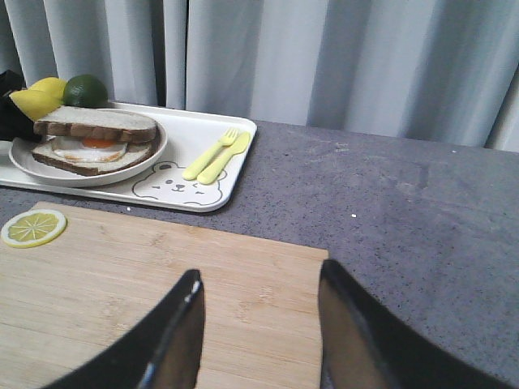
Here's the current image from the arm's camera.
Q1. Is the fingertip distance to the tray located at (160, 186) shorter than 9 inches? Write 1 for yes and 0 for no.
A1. 0

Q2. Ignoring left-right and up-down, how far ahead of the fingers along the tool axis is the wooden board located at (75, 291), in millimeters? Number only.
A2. 194

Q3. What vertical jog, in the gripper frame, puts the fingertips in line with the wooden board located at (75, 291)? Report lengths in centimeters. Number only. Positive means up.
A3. -14

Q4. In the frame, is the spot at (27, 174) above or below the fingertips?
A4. above

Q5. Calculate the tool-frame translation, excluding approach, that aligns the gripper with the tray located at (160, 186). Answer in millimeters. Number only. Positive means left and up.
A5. [129, -110]

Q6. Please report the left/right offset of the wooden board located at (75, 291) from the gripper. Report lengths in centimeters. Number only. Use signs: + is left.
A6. 16

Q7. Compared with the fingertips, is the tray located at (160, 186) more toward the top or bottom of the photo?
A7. top

